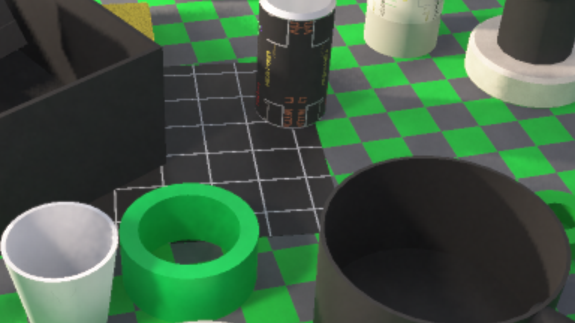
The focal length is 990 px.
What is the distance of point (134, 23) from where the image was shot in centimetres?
98.9

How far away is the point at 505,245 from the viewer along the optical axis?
0.76 m

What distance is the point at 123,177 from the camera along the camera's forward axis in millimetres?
836

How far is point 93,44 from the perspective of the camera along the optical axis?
34.08 inches

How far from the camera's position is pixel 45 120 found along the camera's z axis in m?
0.74

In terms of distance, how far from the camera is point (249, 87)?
96.3cm

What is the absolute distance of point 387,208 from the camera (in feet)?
2.51

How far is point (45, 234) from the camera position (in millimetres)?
710
